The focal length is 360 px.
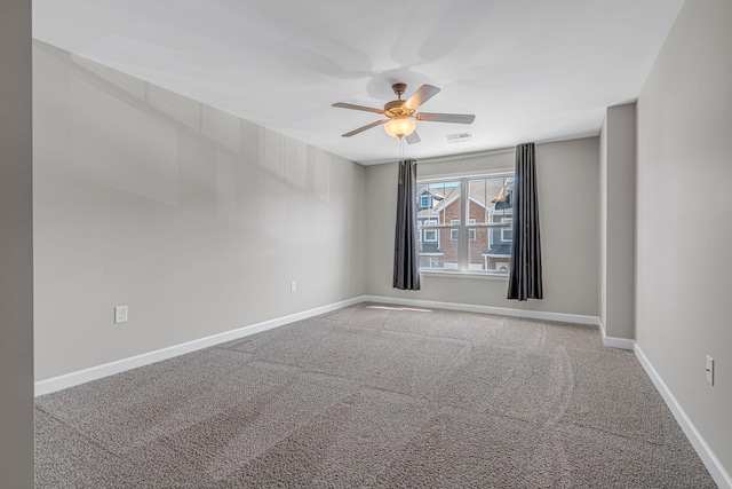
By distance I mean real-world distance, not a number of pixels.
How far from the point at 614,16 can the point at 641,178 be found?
1.52 metres

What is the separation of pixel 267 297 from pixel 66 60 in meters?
2.67

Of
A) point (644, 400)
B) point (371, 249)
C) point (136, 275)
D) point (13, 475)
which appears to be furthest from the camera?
point (371, 249)

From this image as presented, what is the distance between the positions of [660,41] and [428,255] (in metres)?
3.81

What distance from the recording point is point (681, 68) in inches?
82.7

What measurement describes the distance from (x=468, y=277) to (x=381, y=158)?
2.22 m

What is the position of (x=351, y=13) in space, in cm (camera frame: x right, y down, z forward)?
(-8, -132, 209)

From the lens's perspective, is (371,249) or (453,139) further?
(371,249)

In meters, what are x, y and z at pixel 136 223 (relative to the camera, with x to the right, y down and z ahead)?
(-1.84, -0.16, 2.92)

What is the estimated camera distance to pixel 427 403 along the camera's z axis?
90.7 inches

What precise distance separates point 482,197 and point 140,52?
4400 millimetres

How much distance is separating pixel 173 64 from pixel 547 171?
434cm

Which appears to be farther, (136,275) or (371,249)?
(371,249)

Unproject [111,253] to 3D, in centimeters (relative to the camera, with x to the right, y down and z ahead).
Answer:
(-193, 7, 276)

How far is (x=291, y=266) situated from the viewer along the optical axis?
14.9 ft

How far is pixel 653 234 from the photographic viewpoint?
267cm

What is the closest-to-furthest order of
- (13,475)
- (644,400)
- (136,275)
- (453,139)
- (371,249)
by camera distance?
(13,475) → (644,400) → (136,275) → (453,139) → (371,249)

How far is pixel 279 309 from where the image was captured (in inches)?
172

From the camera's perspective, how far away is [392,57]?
2.56 meters

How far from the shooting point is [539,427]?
2.00 metres

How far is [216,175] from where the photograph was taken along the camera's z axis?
357 centimetres

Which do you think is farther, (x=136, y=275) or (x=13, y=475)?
(x=136, y=275)

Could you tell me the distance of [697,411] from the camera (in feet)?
6.02
